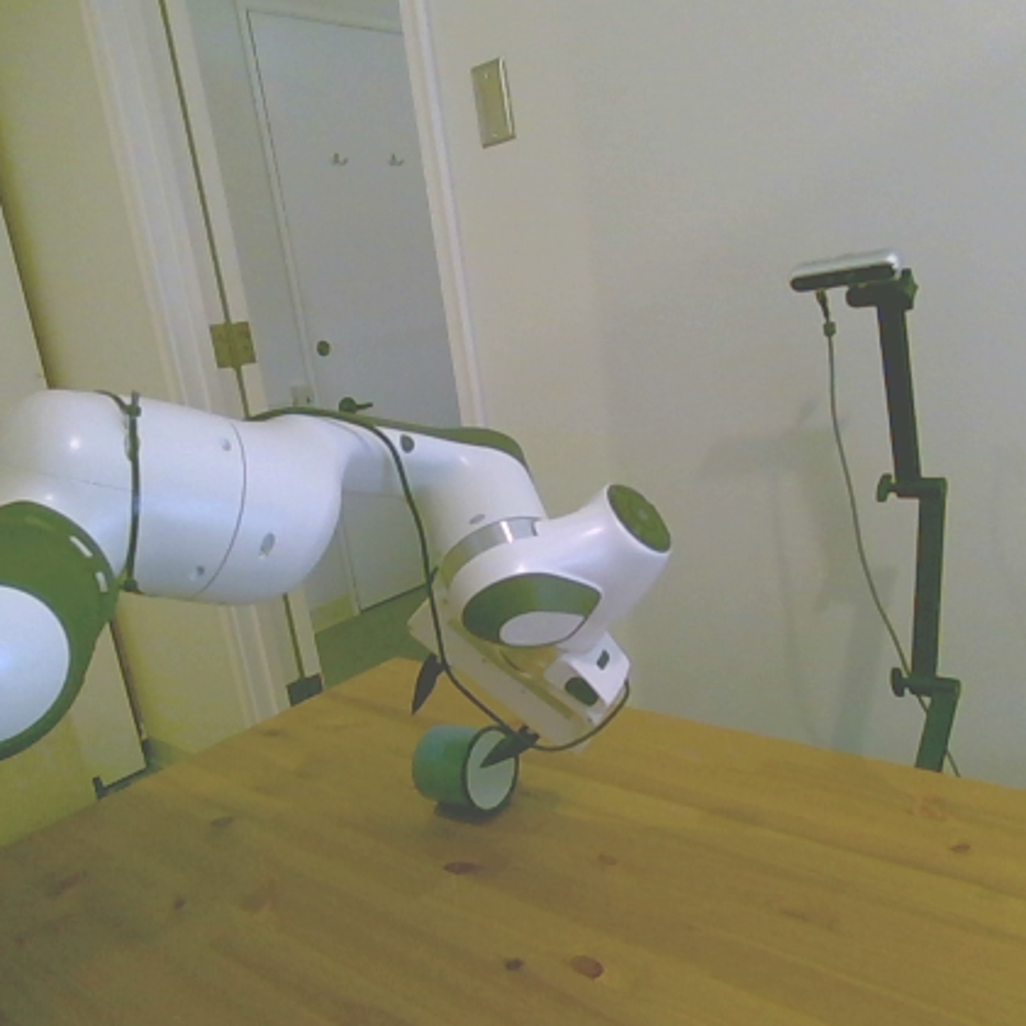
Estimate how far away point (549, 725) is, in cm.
87.9
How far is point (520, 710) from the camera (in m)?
0.885
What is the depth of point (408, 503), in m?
0.759
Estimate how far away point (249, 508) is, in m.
0.518
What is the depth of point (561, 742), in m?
0.883
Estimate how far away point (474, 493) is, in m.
0.727
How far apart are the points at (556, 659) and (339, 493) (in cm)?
29.5
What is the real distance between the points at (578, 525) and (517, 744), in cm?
28.8
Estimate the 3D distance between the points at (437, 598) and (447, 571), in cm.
14.3
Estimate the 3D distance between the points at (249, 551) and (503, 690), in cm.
40.0
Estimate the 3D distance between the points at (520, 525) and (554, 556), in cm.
3.5
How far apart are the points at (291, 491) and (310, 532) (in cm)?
2.7
